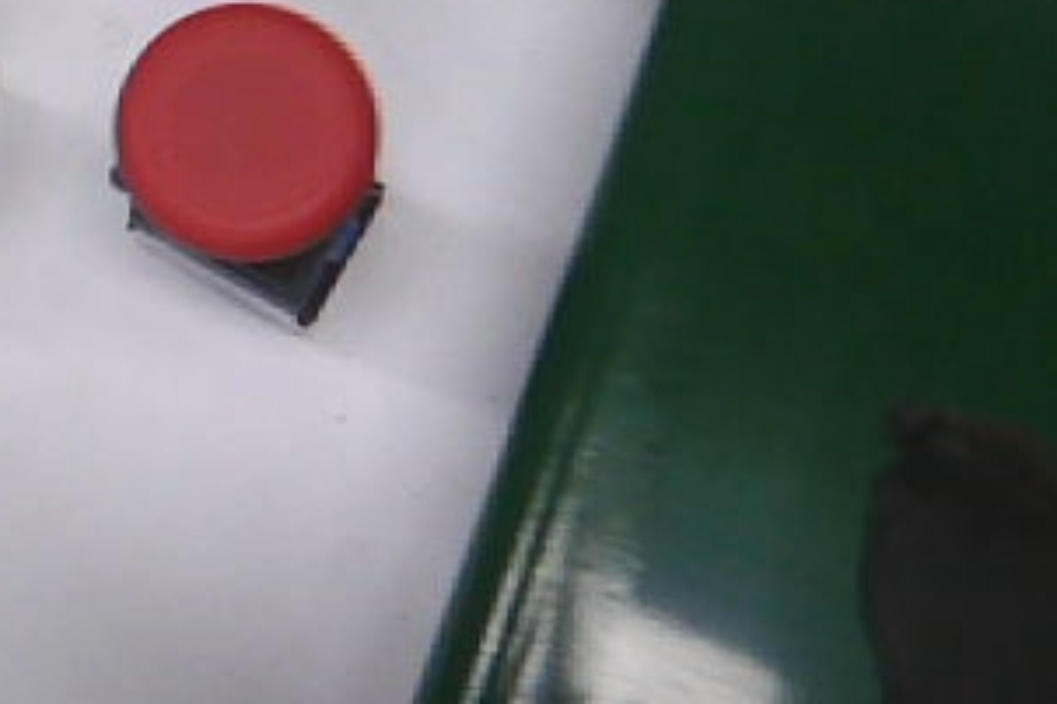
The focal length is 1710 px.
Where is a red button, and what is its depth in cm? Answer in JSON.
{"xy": [246, 106], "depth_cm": 24.5}
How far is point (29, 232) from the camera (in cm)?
31.6
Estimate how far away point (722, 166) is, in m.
0.250
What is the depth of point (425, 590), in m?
0.299
